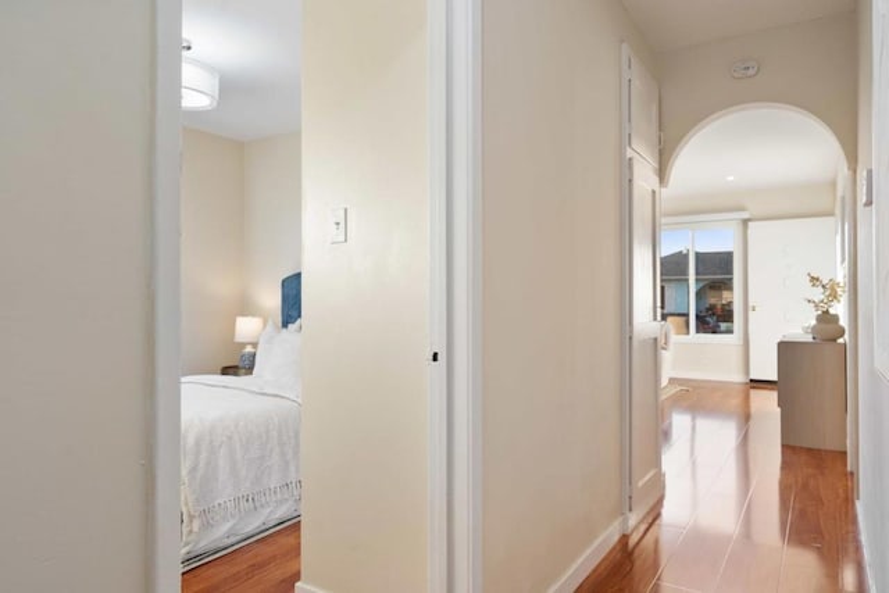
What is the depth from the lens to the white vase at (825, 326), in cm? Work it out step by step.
Edges: (810, 330), (845, 330)
Real span across the view: about 27.3 cm
Span in the image = 845 - 810 = 35 px
Focal length: about 600 px
Depth = focal length * real span / span in the image = 600 * 27.3 / 35 = 468.0 cm
